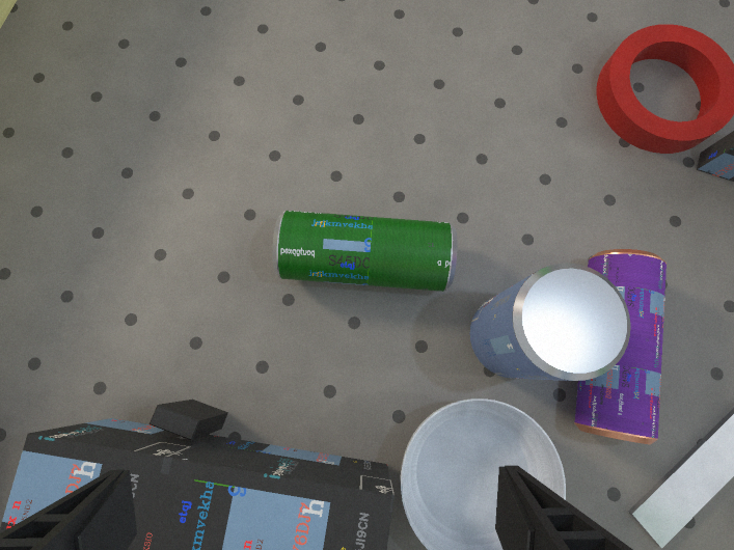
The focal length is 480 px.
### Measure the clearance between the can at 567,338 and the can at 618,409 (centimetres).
1.5 centimetres

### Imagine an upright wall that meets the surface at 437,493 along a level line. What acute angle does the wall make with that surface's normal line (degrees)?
0°

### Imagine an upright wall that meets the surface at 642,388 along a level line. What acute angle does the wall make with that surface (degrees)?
83°

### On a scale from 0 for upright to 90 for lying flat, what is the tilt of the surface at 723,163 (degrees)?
0°

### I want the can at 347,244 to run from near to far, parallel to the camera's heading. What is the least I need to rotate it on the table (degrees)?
86°

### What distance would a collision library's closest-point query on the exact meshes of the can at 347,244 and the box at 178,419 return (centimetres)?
10.8 centimetres

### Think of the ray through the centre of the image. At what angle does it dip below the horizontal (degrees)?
79°

